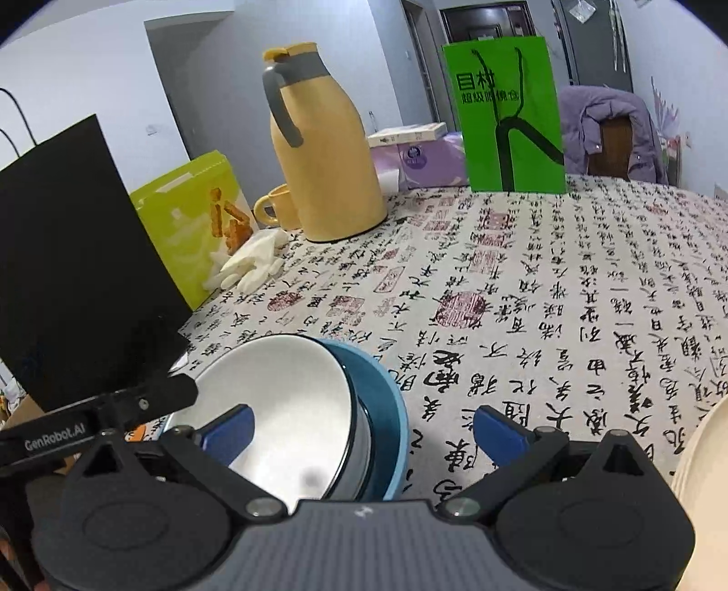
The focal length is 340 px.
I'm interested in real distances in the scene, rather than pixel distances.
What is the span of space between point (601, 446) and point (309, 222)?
0.51 meters

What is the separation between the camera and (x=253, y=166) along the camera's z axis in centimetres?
329.2

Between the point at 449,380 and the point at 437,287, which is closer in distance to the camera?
the point at 449,380

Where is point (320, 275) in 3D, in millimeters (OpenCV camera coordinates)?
(-58, -69, 436)

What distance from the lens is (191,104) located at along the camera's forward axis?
9.731ft

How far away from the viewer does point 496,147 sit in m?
0.48

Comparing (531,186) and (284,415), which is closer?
(284,415)

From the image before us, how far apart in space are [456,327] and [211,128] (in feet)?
13.52

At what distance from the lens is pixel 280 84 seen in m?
0.37

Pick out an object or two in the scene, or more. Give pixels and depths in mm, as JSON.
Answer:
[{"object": "cloth", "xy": [546, 296], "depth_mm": 289}, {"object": "black bag", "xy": [78, 255], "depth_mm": 282}]

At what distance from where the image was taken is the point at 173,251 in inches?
16.46

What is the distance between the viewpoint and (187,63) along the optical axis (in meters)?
2.58

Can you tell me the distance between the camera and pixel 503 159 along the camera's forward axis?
1.593ft

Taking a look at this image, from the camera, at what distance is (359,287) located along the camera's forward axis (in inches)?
15.12

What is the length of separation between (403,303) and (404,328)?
1.44 inches

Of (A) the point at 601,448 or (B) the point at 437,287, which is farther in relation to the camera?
(B) the point at 437,287

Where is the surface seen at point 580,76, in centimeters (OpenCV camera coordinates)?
(177.6, -208.0, 175.0)

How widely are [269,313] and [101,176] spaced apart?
0.29 metres
